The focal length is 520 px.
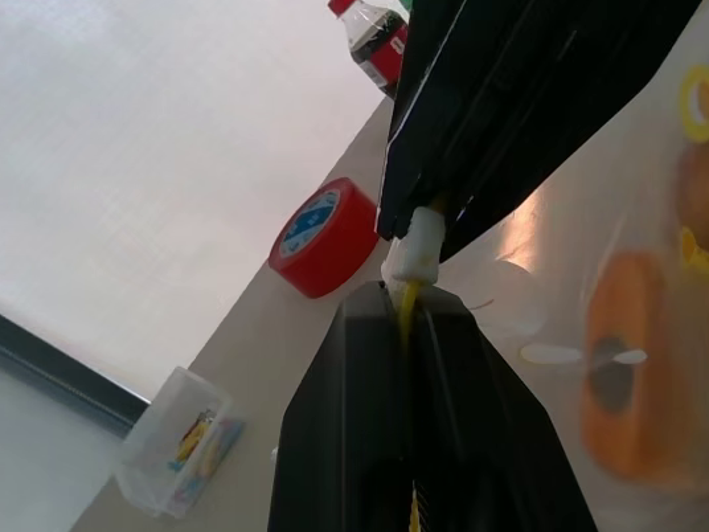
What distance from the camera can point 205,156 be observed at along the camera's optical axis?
33.44 inches

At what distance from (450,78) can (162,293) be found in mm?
852

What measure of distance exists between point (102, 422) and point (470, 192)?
0.891m

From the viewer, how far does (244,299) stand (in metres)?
0.671

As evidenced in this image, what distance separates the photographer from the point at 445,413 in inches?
2.49

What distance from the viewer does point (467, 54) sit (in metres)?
0.071

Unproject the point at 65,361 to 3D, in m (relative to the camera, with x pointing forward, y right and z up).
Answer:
(0.792, -0.441, -0.147)

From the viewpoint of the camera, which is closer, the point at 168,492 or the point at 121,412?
the point at 168,492

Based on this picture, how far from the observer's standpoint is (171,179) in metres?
0.829

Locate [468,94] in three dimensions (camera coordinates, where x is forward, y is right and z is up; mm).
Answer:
(74, 16, 24)

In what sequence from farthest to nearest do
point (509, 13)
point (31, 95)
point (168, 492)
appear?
1. point (31, 95)
2. point (168, 492)
3. point (509, 13)

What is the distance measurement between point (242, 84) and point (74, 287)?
0.419 metres

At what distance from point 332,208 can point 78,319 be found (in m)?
0.522

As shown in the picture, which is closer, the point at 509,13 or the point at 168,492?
the point at 509,13

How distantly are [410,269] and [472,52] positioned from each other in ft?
0.108

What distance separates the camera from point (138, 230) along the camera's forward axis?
820mm

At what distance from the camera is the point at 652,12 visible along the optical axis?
0.066 meters

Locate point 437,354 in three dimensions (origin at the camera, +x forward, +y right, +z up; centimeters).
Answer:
(6.9, 1.1, -1.1)

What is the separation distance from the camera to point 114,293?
0.820 metres

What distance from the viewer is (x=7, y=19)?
0.695m

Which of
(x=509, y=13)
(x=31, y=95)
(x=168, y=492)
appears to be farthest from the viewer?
(x=31, y=95)

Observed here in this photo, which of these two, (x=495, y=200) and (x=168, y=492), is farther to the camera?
(x=168, y=492)
